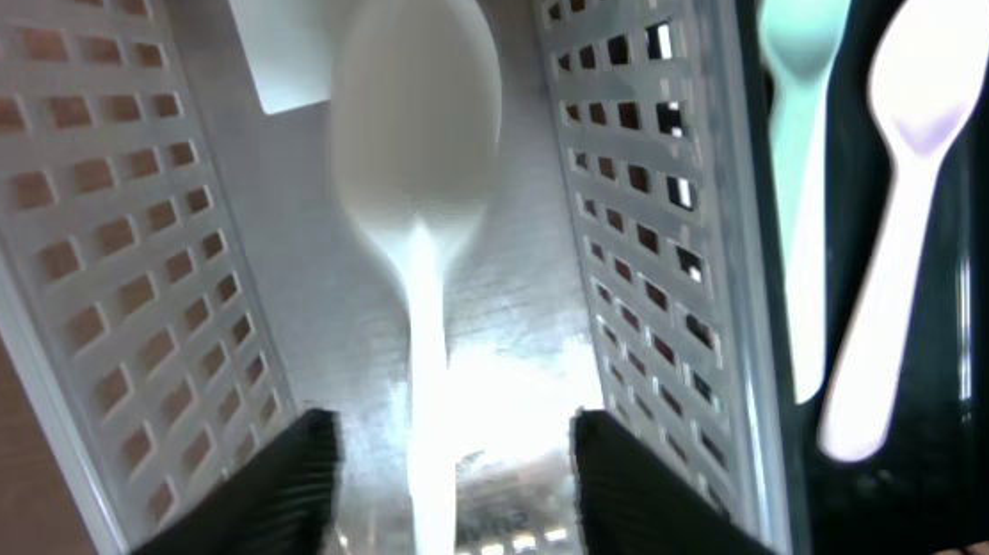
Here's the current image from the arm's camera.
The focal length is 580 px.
Checking alignment with the white plastic utensil at (932, 54): does the arm go left or right?
A) right
B) left
Answer: A)
how far is the white plastic utensil at (932, 54) in front of gripper along the direction its pointing
A) 102 millimetres
B) 181 millimetres
C) 33 millimetres
D) 58 millimetres
Answer: A)
up or down, tool frame, gripper line to the white plastic utensil at (932, 54), how far
A) up: 47 millimetres
B) down: 47 millimetres
Answer: A)
